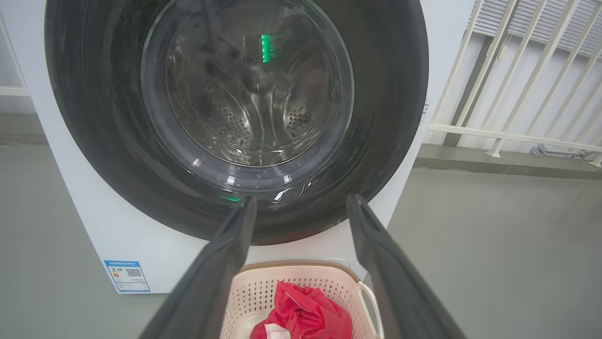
What is the distance between the camera and pixel <71, 127>? -> Its depth is about 27.5 centimetres.
distance camera pixel <453, 220> -> Roughly 89.8 centimetres.
Pixel <542, 168> — depth? -> About 133.3 centimetres.
how far away is pixel <262, 213> from the camera in this shot -> Approximately 38.9 centimetres.
Distance of pixel <453, 220> relative to pixel <542, 168>? -> Straight line: 98.9 centimetres.
In the actual world, pixel <262, 213> is how far from pixel <501, 125>? -> I'd say 174.1 centimetres.
Length of the straight line joining pixel <281, 327> and pixel <63, 99>? -> About 47.1 centimetres, straight-line.
